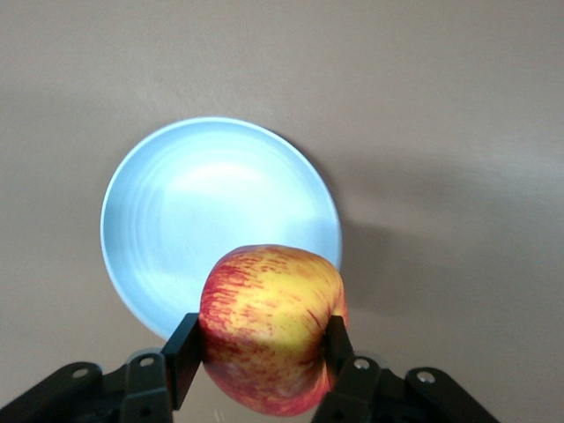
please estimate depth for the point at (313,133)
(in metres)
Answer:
Roughly 0.279m from the viewpoint.
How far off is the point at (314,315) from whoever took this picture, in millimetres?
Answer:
Looks like 139mm.
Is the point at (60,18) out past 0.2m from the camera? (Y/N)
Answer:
Y
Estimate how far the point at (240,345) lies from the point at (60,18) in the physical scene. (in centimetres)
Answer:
Best guess: 30.9cm.
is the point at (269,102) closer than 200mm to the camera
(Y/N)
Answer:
N
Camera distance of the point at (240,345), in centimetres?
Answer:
Around 13.3cm.
